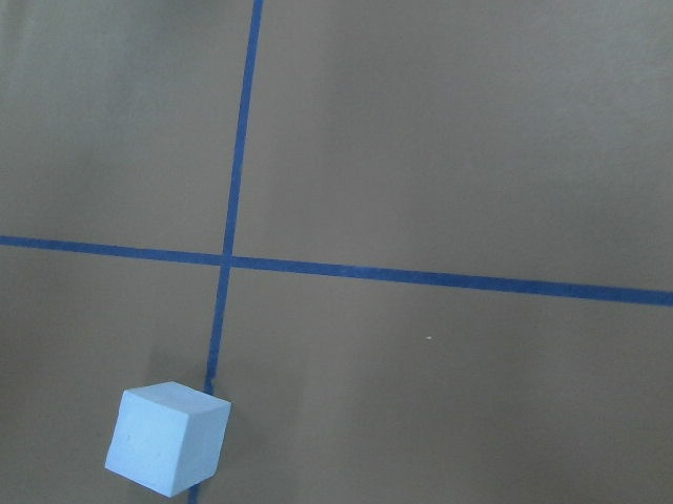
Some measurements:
Prompt: Let me know the depth of the spot at pixel (x=47, y=110).
Response: 50.4 cm

Prompt: How big is the depth gap between the spot at pixel (x=84, y=75) and the spot at pixel (x=592, y=349)?
Response: 16.8 cm

Prompt: Compute the depth of the spot at pixel (x=532, y=467) in camera coordinates.
Response: 32.8 cm

